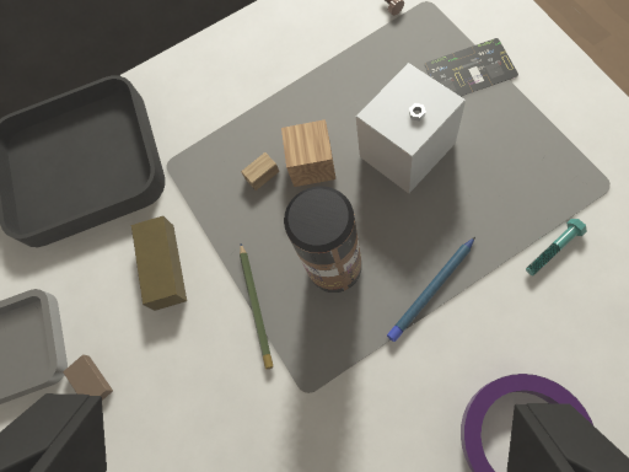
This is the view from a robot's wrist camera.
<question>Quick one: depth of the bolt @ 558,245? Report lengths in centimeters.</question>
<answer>48.6</answer>
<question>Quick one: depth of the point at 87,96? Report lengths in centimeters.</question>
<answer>61.1</answer>
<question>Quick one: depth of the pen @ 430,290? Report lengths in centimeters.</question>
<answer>48.8</answer>
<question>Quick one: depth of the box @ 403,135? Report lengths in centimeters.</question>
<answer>46.8</answer>
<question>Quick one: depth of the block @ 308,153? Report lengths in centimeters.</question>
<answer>51.3</answer>
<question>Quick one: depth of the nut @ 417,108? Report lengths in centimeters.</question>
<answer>47.2</answer>
